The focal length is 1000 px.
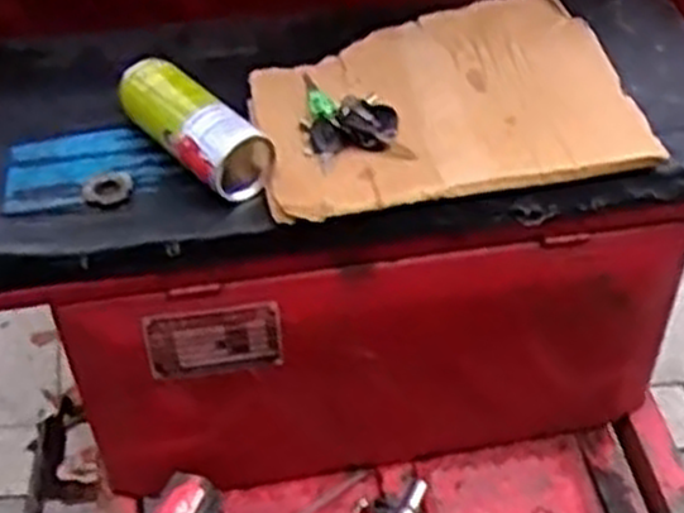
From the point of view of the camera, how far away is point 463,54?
0.939 meters

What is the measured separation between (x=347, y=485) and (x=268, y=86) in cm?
40.5

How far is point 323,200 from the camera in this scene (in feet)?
2.638

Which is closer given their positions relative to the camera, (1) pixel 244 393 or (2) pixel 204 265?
(2) pixel 204 265

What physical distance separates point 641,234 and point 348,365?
0.285 meters

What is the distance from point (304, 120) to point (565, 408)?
1.336 feet

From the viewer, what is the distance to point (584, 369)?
97.6cm

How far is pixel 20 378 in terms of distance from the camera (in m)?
1.414

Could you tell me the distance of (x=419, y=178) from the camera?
2.722ft

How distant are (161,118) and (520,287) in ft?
1.125

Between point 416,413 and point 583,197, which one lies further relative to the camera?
point 416,413

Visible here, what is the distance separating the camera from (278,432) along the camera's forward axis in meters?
0.959

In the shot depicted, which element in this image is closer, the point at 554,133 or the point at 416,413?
the point at 554,133

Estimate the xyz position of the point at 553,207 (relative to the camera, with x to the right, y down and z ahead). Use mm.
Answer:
(178, -41, 835)

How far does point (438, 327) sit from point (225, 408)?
0.680 ft

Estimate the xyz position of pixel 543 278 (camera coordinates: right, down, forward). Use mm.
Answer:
(178, 19, 879)

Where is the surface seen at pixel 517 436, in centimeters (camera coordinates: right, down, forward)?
(18.4, 18.8, 104.1)

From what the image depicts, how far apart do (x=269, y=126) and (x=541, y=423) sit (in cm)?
42.6

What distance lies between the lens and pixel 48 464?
3.341 ft

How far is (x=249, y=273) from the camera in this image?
0.829 m

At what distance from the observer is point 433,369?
3.072 feet

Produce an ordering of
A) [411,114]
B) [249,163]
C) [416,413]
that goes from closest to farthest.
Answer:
[249,163] → [411,114] → [416,413]

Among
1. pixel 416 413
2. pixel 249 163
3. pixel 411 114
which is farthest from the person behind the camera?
pixel 416 413
